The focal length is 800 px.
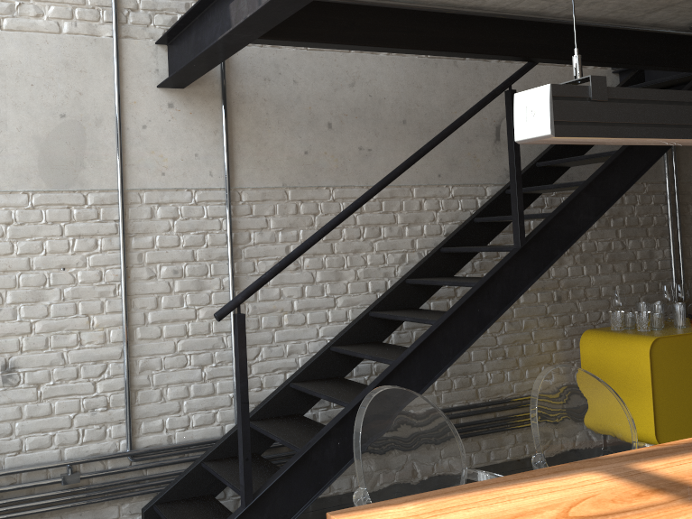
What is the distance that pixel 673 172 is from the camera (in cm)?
579

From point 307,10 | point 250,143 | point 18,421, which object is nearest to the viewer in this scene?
point 307,10

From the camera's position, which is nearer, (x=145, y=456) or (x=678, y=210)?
(x=145, y=456)

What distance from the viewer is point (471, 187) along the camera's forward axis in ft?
16.4

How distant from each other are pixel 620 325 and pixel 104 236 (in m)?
3.19

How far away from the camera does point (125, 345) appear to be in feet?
13.1

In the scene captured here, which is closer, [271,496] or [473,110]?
[271,496]

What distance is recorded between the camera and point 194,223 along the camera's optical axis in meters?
4.17

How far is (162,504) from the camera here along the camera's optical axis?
12.7 feet

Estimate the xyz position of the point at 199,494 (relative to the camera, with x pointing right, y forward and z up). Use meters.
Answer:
(-0.72, 3.97, -1.14)

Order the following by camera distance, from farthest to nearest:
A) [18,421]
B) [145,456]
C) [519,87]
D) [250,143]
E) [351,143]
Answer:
[519,87], [351,143], [250,143], [145,456], [18,421]

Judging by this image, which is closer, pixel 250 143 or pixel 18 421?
pixel 18 421

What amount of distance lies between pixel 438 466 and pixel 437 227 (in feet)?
8.17

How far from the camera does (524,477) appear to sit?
2314 millimetres

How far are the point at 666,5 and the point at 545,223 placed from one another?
1.20 meters

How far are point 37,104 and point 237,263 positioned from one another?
1308mm

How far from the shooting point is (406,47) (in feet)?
11.7

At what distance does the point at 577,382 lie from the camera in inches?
113

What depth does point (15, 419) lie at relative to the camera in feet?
12.4

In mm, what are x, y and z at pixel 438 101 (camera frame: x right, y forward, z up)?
(565, 4885, 971)

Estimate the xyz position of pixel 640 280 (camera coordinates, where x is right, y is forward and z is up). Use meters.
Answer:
(2.03, 5.66, -0.14)

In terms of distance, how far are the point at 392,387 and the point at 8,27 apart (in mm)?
2607

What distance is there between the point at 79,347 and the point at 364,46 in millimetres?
2000
